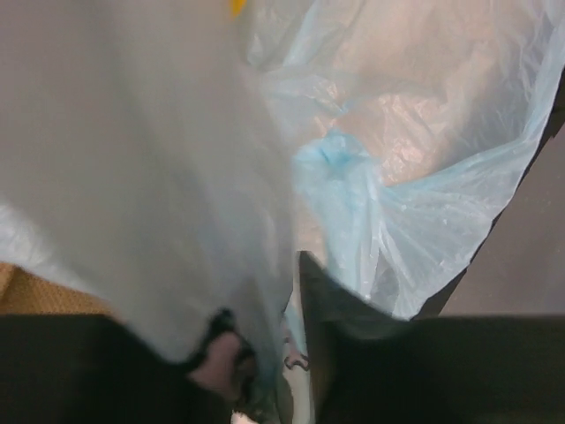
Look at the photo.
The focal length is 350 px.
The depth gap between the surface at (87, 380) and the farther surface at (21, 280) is 16.2 cm.
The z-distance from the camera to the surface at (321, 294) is 9.4 cm.
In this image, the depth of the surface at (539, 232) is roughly 44.7 cm.
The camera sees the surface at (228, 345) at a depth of 9.0 cm.
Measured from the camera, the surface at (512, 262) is 43.8 cm away.
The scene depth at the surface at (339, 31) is 24.1 cm.
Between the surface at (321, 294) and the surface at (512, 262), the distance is 45.3 cm.
